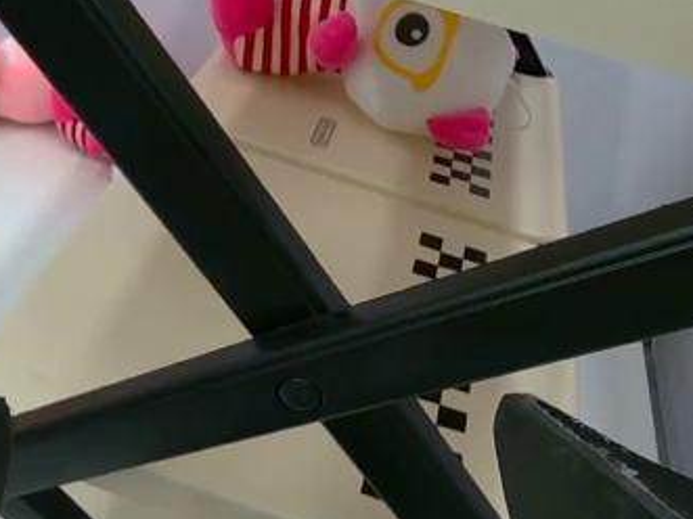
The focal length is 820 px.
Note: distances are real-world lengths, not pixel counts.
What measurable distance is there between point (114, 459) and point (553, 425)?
15.3cm

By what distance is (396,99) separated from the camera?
0.50 meters

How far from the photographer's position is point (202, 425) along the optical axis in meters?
0.22

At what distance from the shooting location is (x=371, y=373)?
7.94 inches

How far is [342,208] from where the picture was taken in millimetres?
443

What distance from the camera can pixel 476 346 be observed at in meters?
0.19

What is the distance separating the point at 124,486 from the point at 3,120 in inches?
26.33

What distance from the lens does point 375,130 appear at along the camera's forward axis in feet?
1.69

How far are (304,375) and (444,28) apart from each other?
326mm

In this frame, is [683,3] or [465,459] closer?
[683,3]

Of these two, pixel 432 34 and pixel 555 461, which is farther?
pixel 432 34

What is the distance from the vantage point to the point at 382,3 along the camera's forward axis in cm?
48.0

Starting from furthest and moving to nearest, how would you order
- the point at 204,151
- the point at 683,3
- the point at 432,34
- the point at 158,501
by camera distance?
1. the point at 432,34
2. the point at 158,501
3. the point at 204,151
4. the point at 683,3

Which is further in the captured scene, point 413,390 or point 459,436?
point 459,436

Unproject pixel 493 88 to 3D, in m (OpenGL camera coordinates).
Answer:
(0.088, 0.103, -0.513)

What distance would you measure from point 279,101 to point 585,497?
432 mm

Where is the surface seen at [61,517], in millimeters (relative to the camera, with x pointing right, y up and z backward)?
(-101, -91, -278)

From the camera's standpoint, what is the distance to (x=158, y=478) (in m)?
0.28

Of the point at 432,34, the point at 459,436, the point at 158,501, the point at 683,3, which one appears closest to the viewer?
the point at 683,3

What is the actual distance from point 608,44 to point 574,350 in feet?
0.21

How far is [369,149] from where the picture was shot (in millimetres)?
498

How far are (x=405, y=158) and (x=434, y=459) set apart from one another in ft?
0.96

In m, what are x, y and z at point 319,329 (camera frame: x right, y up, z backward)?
(-0.007, -0.018, -0.206)
